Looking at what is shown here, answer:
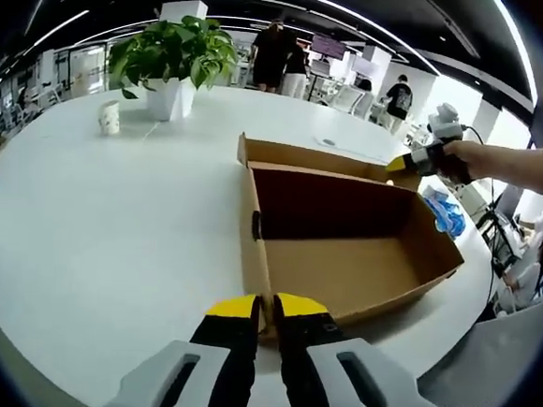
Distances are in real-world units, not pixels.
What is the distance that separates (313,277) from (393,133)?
3.95 metres

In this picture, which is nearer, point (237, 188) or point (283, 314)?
point (283, 314)

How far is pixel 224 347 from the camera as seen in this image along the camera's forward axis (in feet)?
0.20

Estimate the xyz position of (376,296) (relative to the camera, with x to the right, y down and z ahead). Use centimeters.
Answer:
(14.2, 12.4, 21.8)

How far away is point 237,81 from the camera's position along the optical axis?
9.359 ft

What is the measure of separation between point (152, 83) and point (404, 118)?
3861 mm

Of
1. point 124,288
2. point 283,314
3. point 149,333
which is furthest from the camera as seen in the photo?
point 124,288

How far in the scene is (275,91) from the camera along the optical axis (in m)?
2.52

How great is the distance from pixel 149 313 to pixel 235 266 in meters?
0.11

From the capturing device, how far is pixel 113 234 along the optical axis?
19.8 cm

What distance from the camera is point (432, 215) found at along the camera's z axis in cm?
24.2

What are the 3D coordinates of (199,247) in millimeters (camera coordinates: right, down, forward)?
(-86, 53, 224)

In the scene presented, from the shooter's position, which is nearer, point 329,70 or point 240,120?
point 240,120

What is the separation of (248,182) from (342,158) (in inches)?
10.63

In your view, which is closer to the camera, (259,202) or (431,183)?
(259,202)

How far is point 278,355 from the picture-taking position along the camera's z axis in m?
0.15

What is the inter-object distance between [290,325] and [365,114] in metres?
3.50

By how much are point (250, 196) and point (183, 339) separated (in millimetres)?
157

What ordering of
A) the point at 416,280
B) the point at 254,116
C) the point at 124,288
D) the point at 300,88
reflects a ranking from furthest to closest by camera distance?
the point at 300,88 → the point at 254,116 → the point at 416,280 → the point at 124,288

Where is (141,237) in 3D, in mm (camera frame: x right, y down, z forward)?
(-164, 42, 210)

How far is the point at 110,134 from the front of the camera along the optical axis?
362mm

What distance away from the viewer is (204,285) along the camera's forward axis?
19.0cm

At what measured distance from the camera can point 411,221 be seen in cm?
28.5
